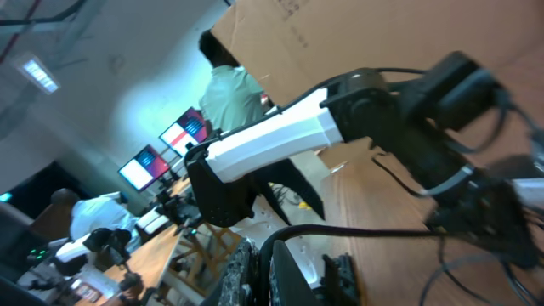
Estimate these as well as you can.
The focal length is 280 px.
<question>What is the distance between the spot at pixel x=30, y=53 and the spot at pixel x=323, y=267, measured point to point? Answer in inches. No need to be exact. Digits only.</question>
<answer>177</answer>
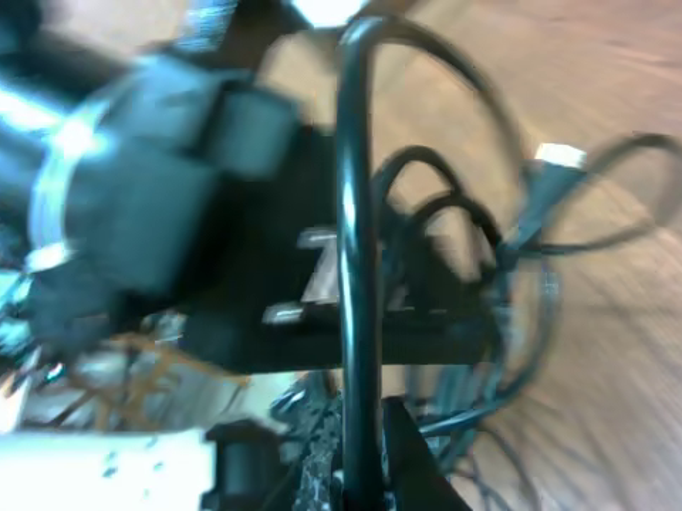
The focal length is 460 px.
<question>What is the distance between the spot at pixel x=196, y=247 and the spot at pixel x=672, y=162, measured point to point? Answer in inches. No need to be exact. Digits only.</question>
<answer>17</answer>
